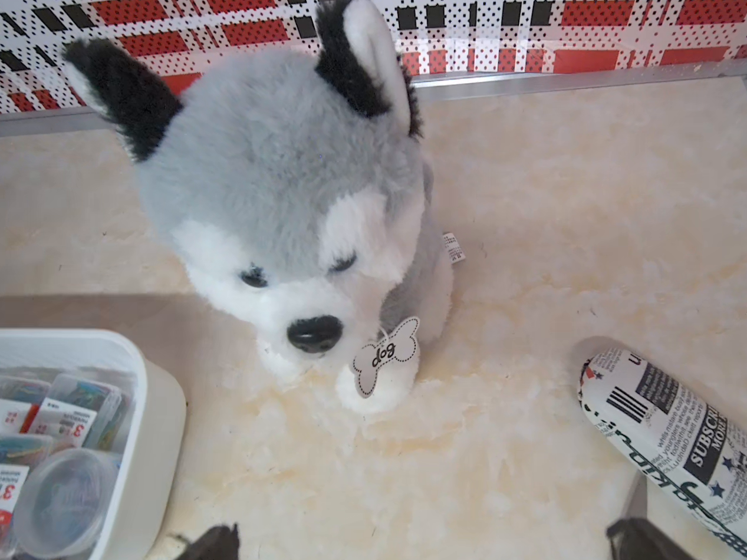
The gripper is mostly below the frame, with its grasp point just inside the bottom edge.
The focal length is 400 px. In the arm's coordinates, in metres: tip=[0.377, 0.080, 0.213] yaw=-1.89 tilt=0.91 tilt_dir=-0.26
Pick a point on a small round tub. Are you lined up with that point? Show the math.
Small round tub: pixel (59, 502)
Where the gripper would land if lowered vertically: (446, 539)
Offset right in the image ~ -0.273 m
Offset up in the image ~ 0.018 m
Image right, in the arm's axes = (cos(yaw), sin(yaw)) = (cos(-1.89), sin(-1.89)) = (-0.314, -0.949)
Image up, in the arm's axes = (-sin(yaw), cos(yaw)) = (0.949, -0.314)
Move = offset right * image right + offset up * image up = -0.273 * (-0.314, -0.949) + 0.018 * (0.949, -0.314) = (0.103, 0.253) m
New position = tip + move = (0.377, 0.080) + (0.103, 0.253) = (0.480, 0.333) m
Distance to move = sqrt(0.103**2 + 0.253**2) = 0.273 m
Lined up (within 0.02 m)? 0.273 >= 0.02, so no
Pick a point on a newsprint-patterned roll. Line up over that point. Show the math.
Newsprint-patterned roll: pixel (701, 460)
Where the gripper would land if lowered vertically: (446, 539)
Offset right in the image ~ 0.163 m
Offset up in the image ~ 0.043 m
Image right, in the arm's axes = (cos(yaw), sin(yaw)) = (cos(-1.89), sin(-1.89)) = (-0.314, -0.949)
Image up, in the arm's axes = (-sin(yaw), cos(yaw)) = (0.949, -0.314)
Move = offset right * image right + offset up * image up = 0.163 * (-0.314, -0.949) + 0.043 * (0.949, -0.314) = (-0.010, -0.168) m
New position = tip + move = (0.377, 0.080) + (-0.010, -0.168) = (0.367, -0.088) m
Distance to move = sqrt((-0.010)**2 + (-0.168)**2) = 0.168 m
Already lined up (within 0.02 m)? 0.168 >= 0.02, so no
